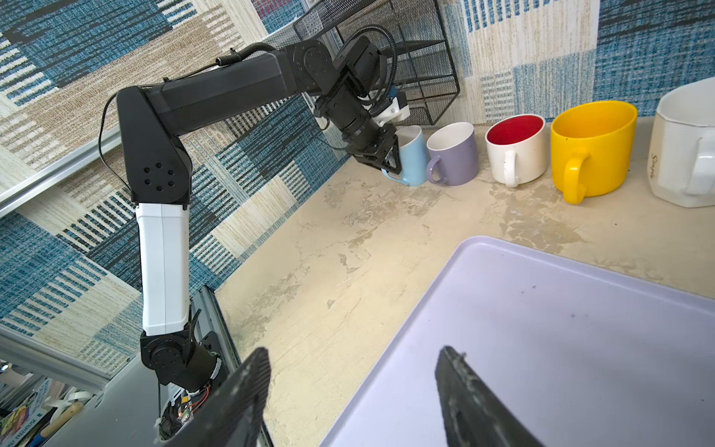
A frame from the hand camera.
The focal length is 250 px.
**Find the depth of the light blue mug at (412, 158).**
20.3 inches

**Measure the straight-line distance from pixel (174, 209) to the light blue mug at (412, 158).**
16.4 inches

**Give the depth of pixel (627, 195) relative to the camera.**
13.1 inches

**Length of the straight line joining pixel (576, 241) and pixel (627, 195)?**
3.7 inches

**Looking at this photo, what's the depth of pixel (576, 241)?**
12.8 inches

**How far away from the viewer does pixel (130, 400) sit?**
21.0 inches

